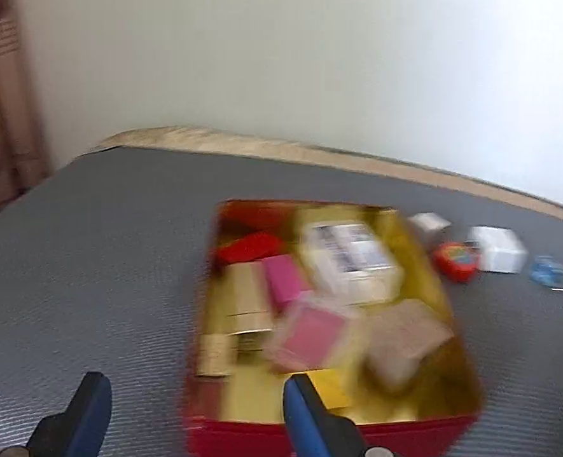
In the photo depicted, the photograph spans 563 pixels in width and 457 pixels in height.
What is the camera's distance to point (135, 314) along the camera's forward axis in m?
0.322

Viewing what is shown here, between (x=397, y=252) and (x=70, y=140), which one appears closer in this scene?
(x=397, y=252)

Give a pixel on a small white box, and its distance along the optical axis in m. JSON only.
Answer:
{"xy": [430, 223], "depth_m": 0.449}

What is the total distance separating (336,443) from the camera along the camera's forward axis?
7.7cm

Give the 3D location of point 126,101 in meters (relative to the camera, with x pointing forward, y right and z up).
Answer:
(0.770, -0.321, 0.283)

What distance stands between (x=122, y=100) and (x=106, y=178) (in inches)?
11.96

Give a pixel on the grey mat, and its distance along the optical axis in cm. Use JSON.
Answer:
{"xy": [25, 294], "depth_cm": 32.6}

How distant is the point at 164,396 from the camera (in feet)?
0.834

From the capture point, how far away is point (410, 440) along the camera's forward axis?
0.207 meters

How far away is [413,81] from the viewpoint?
2.030ft

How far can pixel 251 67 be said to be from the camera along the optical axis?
0.677 meters

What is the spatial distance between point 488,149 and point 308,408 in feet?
2.254

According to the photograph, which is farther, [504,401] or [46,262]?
[46,262]

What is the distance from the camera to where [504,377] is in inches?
11.61

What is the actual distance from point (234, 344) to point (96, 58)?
0.733 m

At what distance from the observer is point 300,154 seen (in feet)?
2.229

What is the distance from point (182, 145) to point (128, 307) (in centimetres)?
44.3

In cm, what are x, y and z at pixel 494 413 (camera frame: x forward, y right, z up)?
(26.2, 18.4, -14.1)

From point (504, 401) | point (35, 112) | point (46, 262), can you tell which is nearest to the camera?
point (504, 401)
